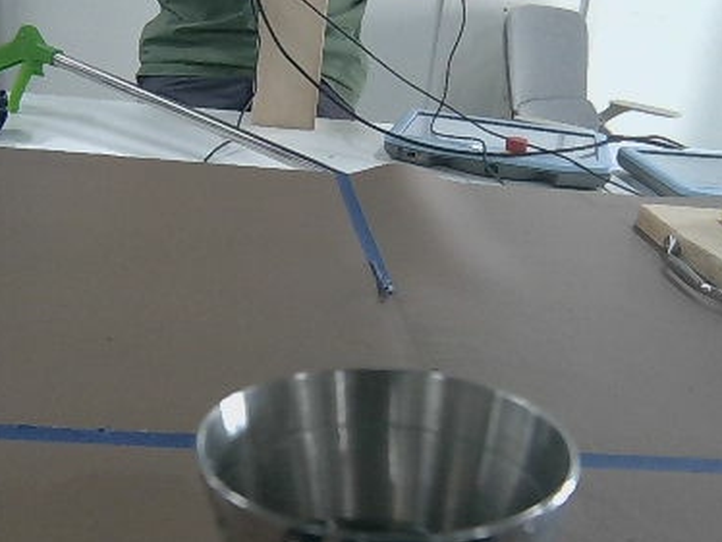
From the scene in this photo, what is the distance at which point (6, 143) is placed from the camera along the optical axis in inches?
41.56

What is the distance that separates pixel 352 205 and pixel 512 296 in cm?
16.9

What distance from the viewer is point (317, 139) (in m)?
1.27

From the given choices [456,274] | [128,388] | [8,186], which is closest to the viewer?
[128,388]

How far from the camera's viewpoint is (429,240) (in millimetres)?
596

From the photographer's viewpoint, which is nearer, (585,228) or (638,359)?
(638,359)

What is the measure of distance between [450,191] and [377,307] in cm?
24.7

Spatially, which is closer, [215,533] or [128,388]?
[215,533]

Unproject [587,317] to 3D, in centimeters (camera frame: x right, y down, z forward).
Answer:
(12.5, 2.6, 50.6)

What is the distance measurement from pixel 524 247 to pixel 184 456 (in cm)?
33.6

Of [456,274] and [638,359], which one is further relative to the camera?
[456,274]

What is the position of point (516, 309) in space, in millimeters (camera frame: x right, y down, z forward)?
(86, 21, 505)

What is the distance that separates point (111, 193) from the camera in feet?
2.00

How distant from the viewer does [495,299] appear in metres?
0.51

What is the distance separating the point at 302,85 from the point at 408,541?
1174 millimetres

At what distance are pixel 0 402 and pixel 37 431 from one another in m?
0.03

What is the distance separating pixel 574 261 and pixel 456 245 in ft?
0.25

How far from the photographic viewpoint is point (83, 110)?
49.94 inches

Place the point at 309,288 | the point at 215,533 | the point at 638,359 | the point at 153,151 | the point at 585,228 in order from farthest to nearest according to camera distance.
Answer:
the point at 153,151 → the point at 585,228 → the point at 309,288 → the point at 638,359 → the point at 215,533

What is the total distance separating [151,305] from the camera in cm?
45.1

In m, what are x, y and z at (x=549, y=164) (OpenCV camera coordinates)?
(0.238, -0.135, 1.158)

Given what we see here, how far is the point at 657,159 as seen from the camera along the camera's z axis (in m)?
1.25

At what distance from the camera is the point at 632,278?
0.57m
